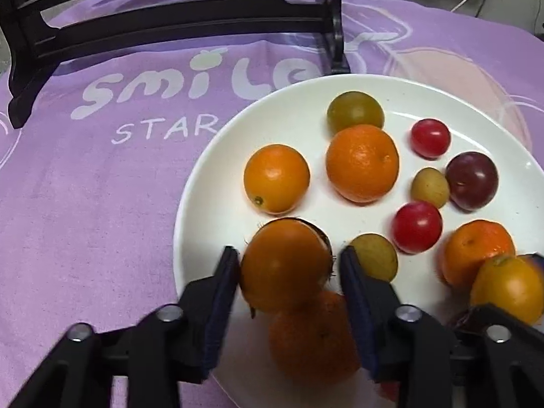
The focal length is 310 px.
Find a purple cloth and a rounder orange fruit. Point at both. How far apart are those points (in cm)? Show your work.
Purple cloth: at (45, 228), depth: about 16.6 cm
Rounder orange fruit: at (360, 156), depth: about 16.5 cm
Gap across the image: about 21.6 cm
Depth gap = 16.6 - 16.5 = 0.1 cm
Total distance = sqrt(gap across the image^2 + depth gap^2) = sqrt(21.6^2 + 0.1^2) = 21.6 cm
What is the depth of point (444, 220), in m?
0.184
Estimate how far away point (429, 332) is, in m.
0.067
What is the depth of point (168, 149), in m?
0.207
